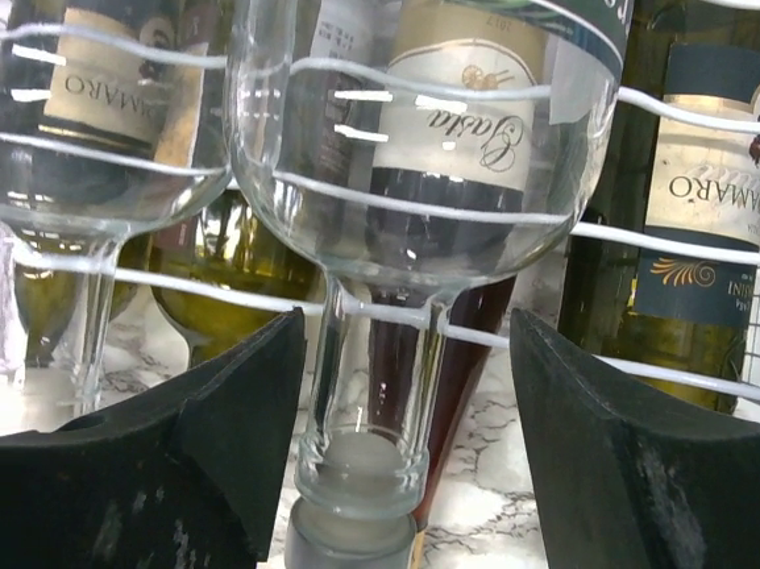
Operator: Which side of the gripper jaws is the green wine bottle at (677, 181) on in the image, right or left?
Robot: right
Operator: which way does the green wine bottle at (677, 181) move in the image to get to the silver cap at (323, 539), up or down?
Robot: down
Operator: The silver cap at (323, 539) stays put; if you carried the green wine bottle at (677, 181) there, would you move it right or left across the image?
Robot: left
